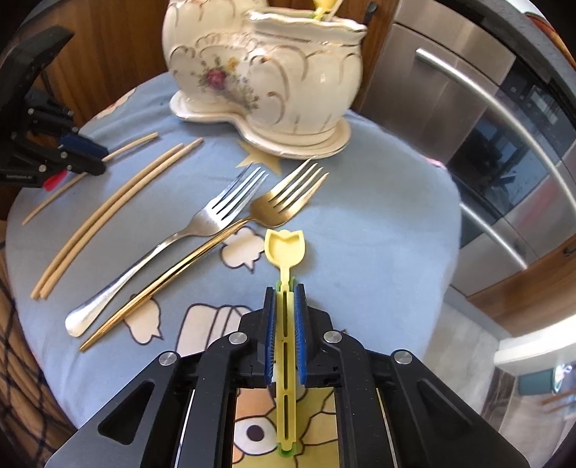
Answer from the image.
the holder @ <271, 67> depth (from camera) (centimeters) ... 10.9
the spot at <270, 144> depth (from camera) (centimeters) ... 16.3
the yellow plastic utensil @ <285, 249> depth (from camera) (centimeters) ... 14.5
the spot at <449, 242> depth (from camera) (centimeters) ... 16.8
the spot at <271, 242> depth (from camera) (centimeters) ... 14.6
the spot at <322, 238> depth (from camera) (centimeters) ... 15.4
